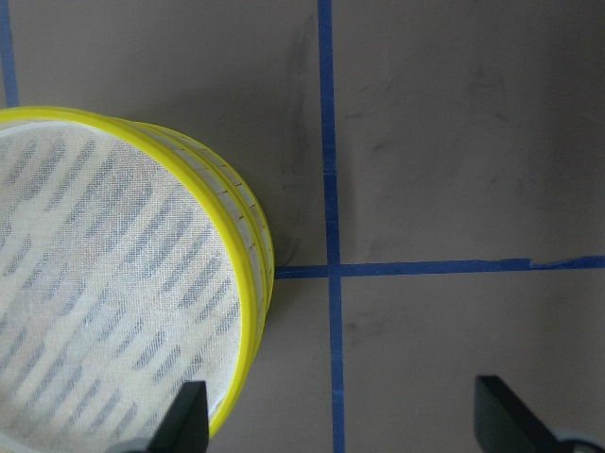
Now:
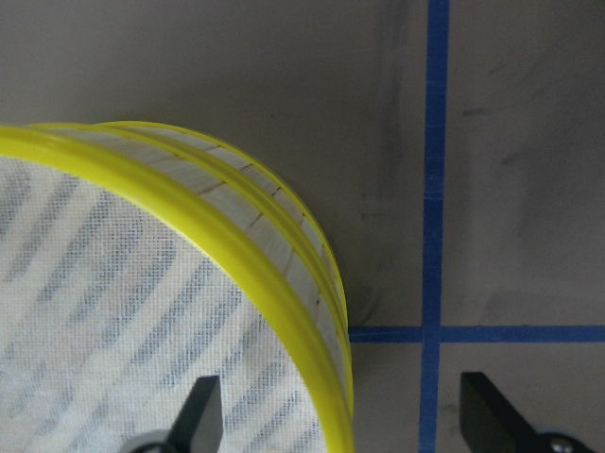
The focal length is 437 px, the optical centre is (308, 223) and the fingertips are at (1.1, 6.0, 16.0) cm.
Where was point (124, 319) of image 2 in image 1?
[120, 232]
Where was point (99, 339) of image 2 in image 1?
[104, 245]
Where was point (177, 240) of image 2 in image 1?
[154, 180]
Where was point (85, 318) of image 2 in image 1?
[96, 232]
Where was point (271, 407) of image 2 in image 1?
[212, 287]
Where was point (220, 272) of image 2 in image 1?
[182, 200]
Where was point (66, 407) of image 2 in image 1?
[81, 292]
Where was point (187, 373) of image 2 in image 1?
[159, 267]
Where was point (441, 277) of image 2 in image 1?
[339, 229]
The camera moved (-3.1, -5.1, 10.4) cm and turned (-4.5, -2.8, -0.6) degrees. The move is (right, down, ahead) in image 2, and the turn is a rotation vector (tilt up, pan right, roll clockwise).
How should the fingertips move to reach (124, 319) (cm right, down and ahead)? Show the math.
In image 1: (120, 232)
Lens distortion: small
With the camera's turn undone = (120, 232) rotated by (4.5, 2.8, 0.6) degrees = (145, 196)
Disparity in y = 196 - 319 = -123 px
Pixels from centre = 196 - 223 = -27 px
Depth = (focal length × move down - pixels from centre × move ahead) / disparity = (437 × (-5.1) - (-27) × 10.4) / (-123) = (-2228.7 - (-280.8)) / (-123) = -1947.9 / (-123) = 15.8 cm
Right of the camera = (x - centre x) × depth / focal length = (124 - 308) × 15.8 / 437 = -6.7 cm
Down from the camera = (y - centre y) × depth / focal length = (319 - 223) × 15.8 / 437 = 3.5 cm
Offset = (right, down, depth) - fingertips = (-6.7, 3.5, 15.8) - (1.1, 6.0, 16.0) = (-7.8, -2.5, -0.2) cm
Would the fingertips close on that exact spot? no
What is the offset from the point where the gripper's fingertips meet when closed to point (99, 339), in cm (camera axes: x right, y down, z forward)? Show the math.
In image 1: (104, 245)
Lens distortion: small
With the camera's turn undone = (104, 245) rotated by (4.5, 2.8, 0.6) degrees = (130, 209)
Disparity in y = 209 - 339 = -130 px
Pixels from centre = 209 - 223 = -14 px
Depth = (focal length × move down - pixels from centre × move ahead) / disparity = (437 × (-5.1) - (-14) × 10.4) / (-130) = (-2228.7 - (-145.6)) / (-130) = -2083.1 / (-130) = 16.0 cm
Right of the camera = (x - centre x) × depth / focal length = (99 - 308) × 16.0 / 437 = -7.7 cm
Down from the camera = (y - centre y) × depth / focal length = (339 - 223) × 16.0 / 437 = 4.2 cm
Offset = (right, down, depth) - fingertips = (-7.7, 4.2, 16.0) - (1.1, 6.0, 16.0) = (-8.8, -1.8, 0.0) cm
Would the fingertips close on that exact spot? no
